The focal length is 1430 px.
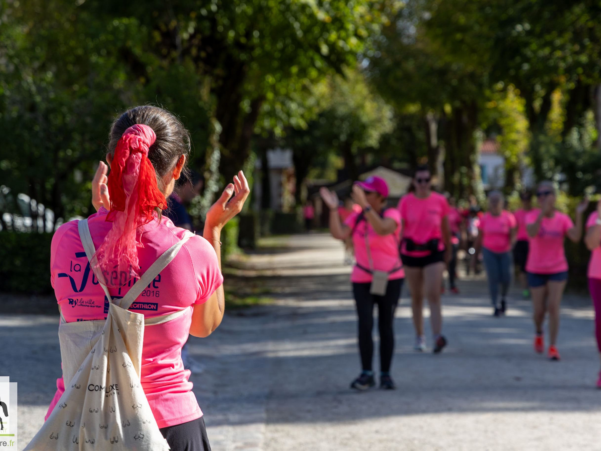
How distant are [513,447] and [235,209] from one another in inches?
201

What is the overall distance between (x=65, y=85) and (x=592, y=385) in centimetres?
1694

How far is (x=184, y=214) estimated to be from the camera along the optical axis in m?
11.9

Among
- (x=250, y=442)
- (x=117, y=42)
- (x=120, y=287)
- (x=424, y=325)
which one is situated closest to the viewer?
(x=120, y=287)

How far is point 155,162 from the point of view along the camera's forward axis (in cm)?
438

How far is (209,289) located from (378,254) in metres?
8.34

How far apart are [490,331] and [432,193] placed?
346 centimetres

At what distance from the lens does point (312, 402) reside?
1199 cm

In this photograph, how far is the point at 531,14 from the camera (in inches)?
1117

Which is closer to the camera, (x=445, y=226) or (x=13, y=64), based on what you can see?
(x=445, y=226)

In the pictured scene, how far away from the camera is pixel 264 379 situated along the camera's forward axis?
46.0 ft

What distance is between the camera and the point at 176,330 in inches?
169

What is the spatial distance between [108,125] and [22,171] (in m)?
2.11

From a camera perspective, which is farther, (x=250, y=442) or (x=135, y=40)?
(x=135, y=40)

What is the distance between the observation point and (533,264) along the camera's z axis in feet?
50.9

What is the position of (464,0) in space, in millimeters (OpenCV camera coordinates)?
(4254, -5855, 37136)

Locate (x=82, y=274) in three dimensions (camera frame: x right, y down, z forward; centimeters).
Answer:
(-65, 14, 423)

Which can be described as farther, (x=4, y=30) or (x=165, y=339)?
(x=4, y=30)

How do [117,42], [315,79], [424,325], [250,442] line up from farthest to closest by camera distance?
[315,79]
[117,42]
[424,325]
[250,442]

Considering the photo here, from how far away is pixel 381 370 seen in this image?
12.9 metres

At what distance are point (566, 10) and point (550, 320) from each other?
13104 millimetres

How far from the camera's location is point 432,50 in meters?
46.5

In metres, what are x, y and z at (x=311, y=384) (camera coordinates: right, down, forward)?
(0.10, 1.49, 13.33)
